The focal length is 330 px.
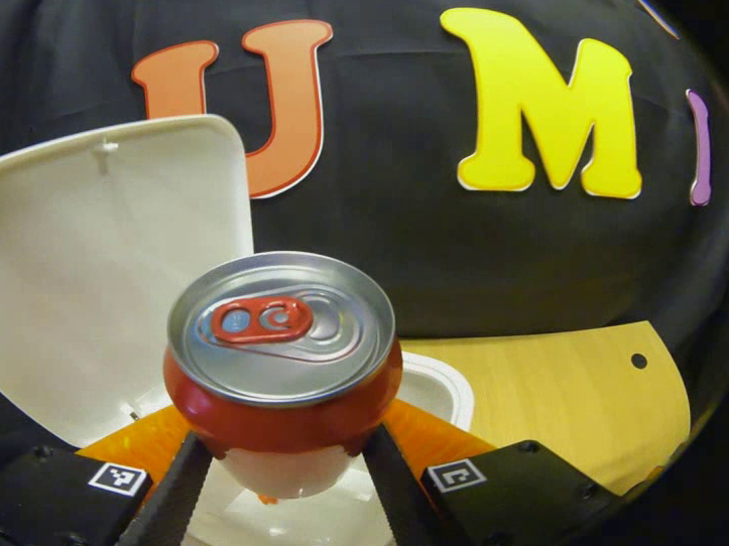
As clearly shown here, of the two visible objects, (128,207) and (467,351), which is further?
(467,351)

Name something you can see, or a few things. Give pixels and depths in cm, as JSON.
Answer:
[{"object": "open bin", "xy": [437, 395], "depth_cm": 20.3}, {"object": "pop can", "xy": [282, 365], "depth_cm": 7.4}]

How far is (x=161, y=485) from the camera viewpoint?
0.058m

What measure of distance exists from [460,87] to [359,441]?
0.416 meters

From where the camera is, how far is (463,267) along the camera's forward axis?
1.505 ft

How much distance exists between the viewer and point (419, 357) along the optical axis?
220mm

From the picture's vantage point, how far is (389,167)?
0.383 metres

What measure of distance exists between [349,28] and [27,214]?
412 millimetres

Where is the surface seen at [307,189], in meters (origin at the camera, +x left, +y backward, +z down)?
(0.071, -0.398, -0.122)

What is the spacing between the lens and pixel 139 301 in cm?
14.2

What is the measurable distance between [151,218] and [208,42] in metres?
0.376

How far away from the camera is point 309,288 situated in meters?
0.091

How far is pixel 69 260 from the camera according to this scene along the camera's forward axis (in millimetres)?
97

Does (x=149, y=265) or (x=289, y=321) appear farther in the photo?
(x=149, y=265)

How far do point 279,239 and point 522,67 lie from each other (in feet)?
1.444

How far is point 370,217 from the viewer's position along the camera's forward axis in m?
0.416

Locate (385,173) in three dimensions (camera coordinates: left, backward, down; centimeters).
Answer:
(-3.0, -38.7, -13.9)

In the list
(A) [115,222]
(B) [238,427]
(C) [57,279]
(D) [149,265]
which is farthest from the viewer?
(D) [149,265]
